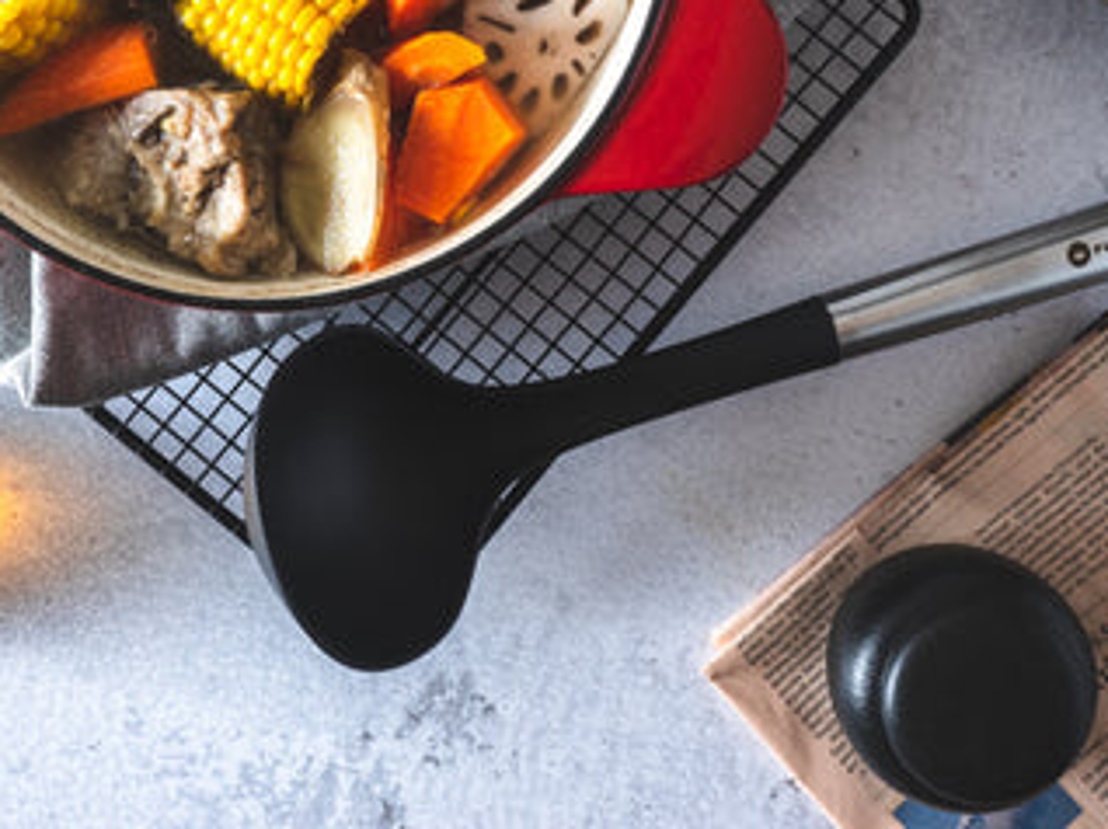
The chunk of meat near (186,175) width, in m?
0.043 meters.
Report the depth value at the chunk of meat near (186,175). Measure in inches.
26.0 inches.
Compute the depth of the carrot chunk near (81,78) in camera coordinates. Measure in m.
0.664 meters.
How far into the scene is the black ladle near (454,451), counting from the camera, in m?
0.750 meters.
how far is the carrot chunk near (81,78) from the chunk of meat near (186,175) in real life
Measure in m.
0.039 meters.
